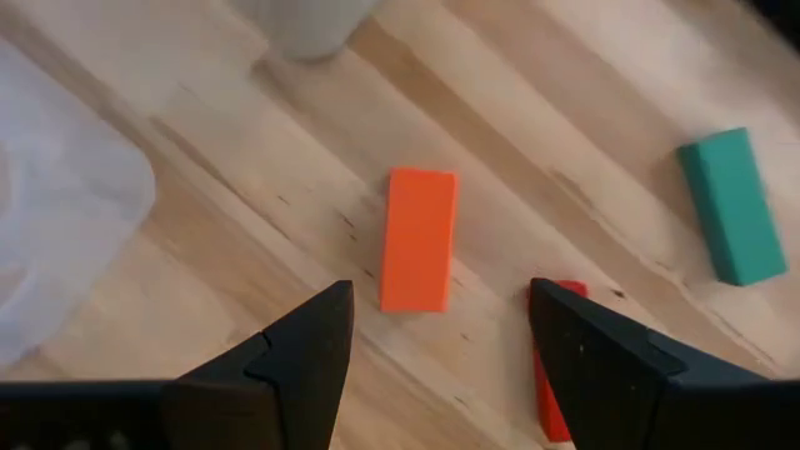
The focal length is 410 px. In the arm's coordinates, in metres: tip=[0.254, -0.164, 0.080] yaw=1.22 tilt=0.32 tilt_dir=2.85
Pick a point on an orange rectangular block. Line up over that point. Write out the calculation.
Orange rectangular block: pixel (419, 238)
Going straight down, the gripper lands at: (435, 262)
Offset right in the picture ≈ -0.007 m
Offset up in the picture ≈ 0.011 m
Picture right, in the arm's axes = (cos(yaw), sin(yaw)) = (cos(1.22), sin(1.22)) = (0.344, 0.939)
Picture up, in the arm's axes = (-sin(yaw), cos(yaw)) = (-0.939, 0.344)
Move = offset right × picture right + offset up × picture up = -0.007 × (0.344, 0.939) + 0.011 × (-0.939, 0.344) = (-0.013, -0.003) m
Target = tip + move = (0.254, -0.164) + (-0.013, -0.003) = (0.241, -0.167) m
Distance to move = √((-0.013)² + (-0.003)²) = 0.013 m
Lined up already (within 0.02 m)? 0.013 < 0.02, so yes
